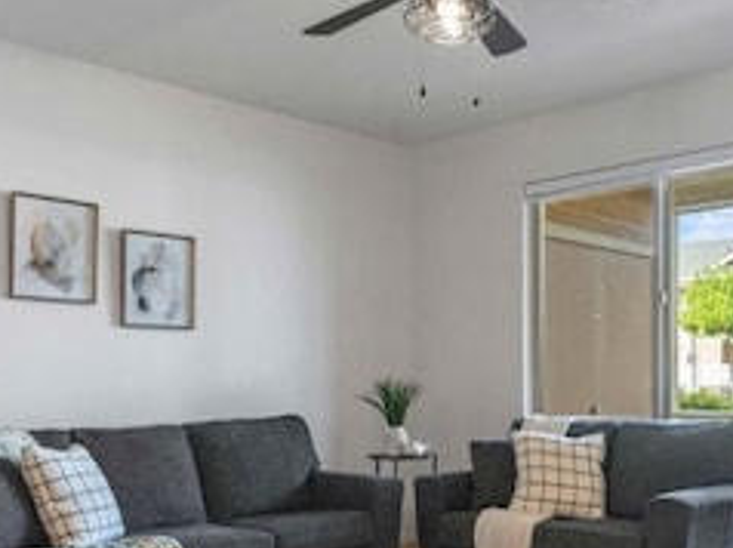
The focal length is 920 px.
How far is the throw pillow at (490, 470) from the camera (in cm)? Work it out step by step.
Opposite edges: (491, 439), (496, 507)
Real size ~ 34.4 cm
Apparent size = sqrt((496 - 491)**2 + (507 - 439)**2) = 68 px
Depth = focal length * real size / apparent size = 920 * 34.4 / 68 = 465.4 cm
